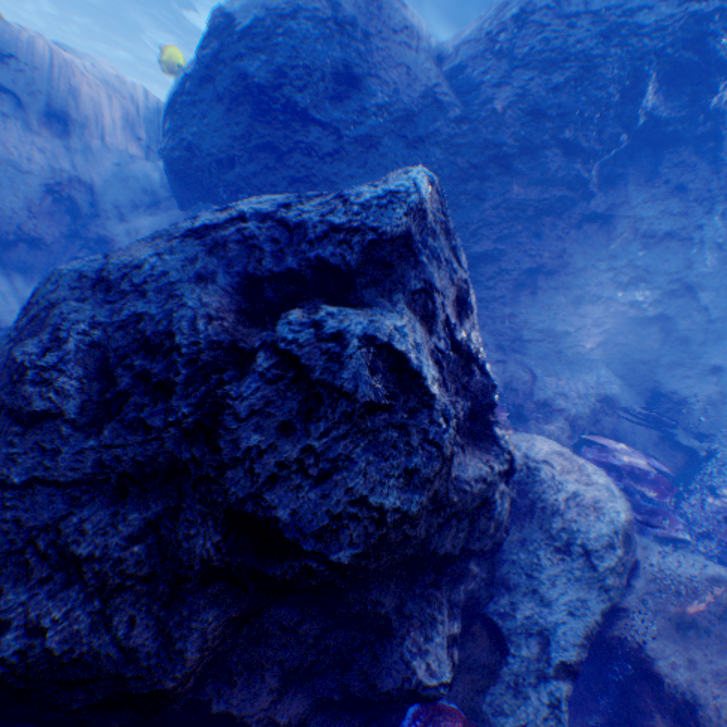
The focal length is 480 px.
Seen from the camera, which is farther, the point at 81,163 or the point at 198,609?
the point at 81,163

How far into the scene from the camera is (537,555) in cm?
411

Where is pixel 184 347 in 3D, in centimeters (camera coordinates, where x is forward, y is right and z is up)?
(238, -86, 7)

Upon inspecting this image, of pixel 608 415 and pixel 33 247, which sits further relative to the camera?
pixel 33 247

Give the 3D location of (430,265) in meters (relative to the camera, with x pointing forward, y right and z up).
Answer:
(2.79, 0.39, 0.55)

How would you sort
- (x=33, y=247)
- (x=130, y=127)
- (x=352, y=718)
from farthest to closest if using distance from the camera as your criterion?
(x=130, y=127) > (x=33, y=247) > (x=352, y=718)

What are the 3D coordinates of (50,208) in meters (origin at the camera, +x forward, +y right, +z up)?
(8.42, -5.15, 2.51)

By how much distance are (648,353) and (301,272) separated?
283 inches

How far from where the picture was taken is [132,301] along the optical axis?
2.69 metres

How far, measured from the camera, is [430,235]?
2872 mm

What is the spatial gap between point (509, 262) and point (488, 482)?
563cm

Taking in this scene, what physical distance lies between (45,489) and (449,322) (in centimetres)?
220

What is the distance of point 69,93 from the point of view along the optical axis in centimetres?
874

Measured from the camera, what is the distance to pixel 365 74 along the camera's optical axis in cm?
676

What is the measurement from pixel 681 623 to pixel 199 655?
16.9 ft

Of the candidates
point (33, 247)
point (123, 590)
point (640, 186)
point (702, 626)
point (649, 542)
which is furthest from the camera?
point (33, 247)

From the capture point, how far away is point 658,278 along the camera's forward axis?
7.62m

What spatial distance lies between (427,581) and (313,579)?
1252 millimetres

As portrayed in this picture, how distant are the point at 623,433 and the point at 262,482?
7.37 metres

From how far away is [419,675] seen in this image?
2778mm

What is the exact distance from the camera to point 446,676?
112 inches

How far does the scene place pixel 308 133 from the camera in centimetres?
683

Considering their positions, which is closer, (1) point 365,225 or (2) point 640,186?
(1) point 365,225
